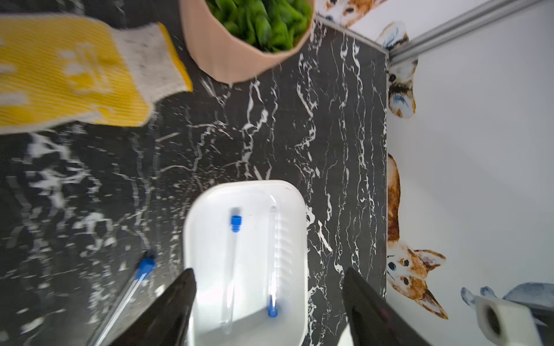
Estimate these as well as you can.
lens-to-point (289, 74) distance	0.344 metres
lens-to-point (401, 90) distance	0.543 metres
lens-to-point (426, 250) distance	0.500 metres
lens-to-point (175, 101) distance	0.255 metres
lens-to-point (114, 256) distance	0.225 metres
